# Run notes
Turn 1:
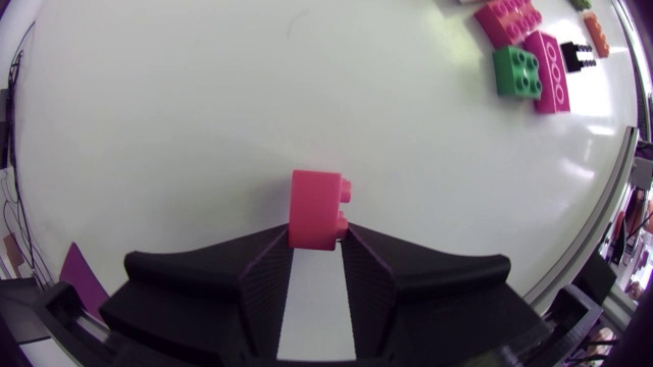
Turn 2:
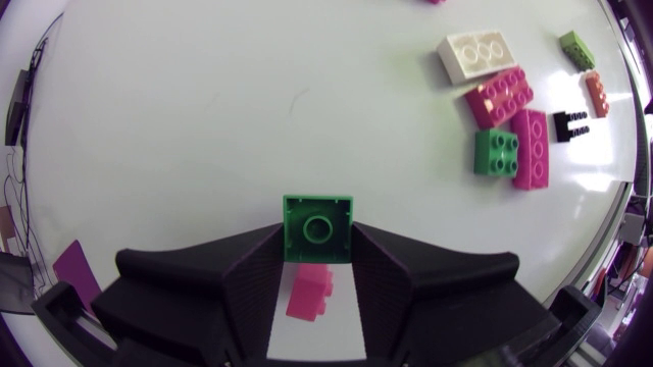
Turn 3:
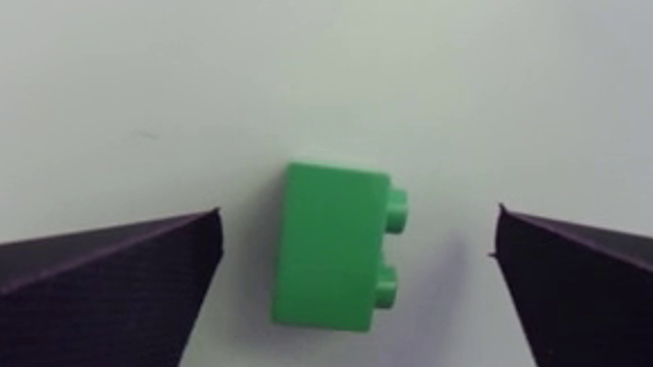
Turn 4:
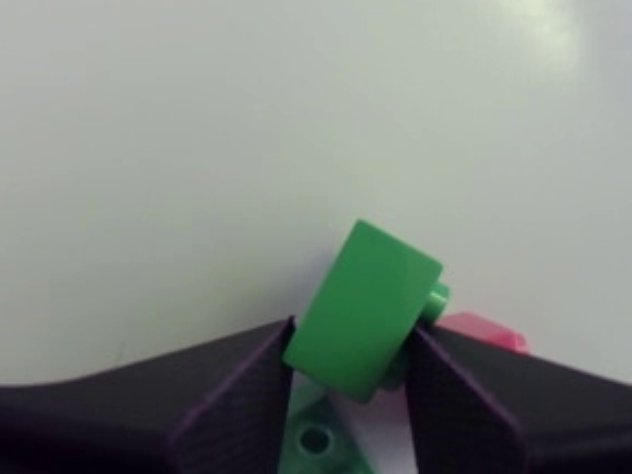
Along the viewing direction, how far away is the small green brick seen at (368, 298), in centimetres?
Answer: around 9.7 cm
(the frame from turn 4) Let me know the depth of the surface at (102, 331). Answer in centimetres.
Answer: around 13.3 cm
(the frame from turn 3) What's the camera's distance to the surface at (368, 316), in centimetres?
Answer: around 9.6 cm
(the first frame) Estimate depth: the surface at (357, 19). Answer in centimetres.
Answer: around 11.3 cm
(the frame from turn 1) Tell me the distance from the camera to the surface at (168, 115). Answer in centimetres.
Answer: around 12.7 cm
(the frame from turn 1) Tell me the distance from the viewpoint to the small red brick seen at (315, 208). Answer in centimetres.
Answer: around 9.8 cm
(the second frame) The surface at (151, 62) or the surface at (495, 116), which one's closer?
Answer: the surface at (495, 116)
